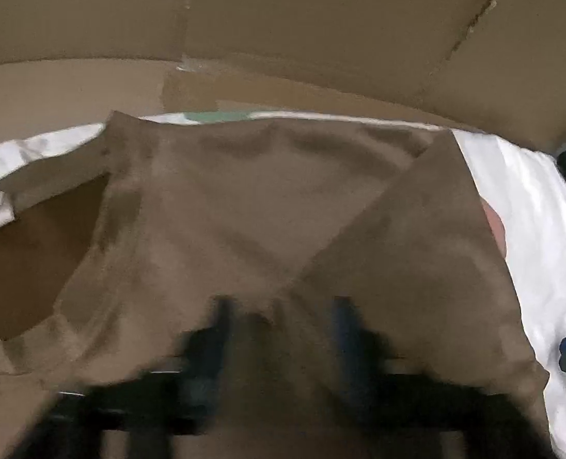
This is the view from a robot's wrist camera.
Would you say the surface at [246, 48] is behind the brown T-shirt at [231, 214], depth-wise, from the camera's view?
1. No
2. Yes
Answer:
2.
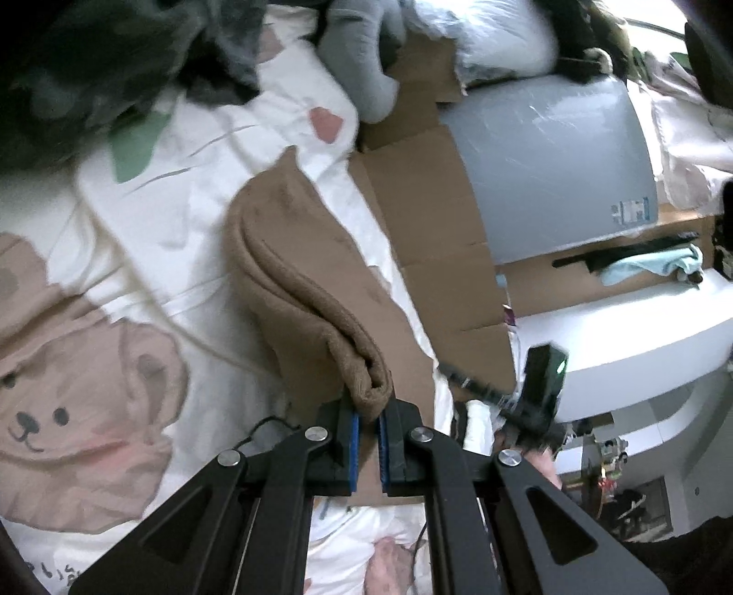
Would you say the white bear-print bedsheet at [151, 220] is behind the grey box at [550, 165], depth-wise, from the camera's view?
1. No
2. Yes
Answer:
1.
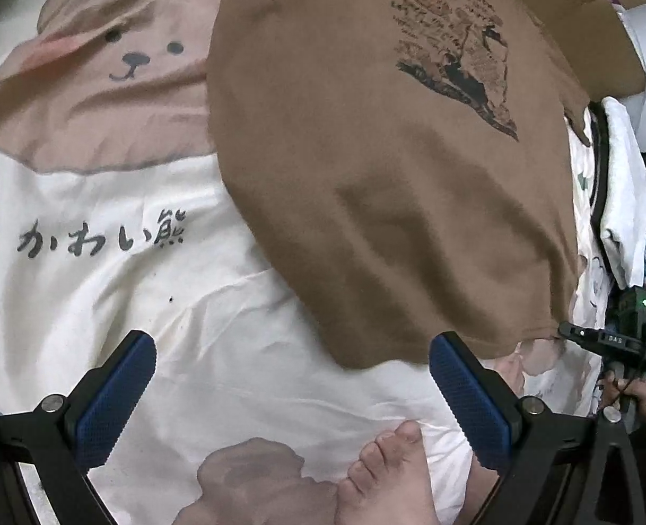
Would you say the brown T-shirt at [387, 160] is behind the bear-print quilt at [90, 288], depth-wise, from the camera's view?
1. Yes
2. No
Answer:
1.
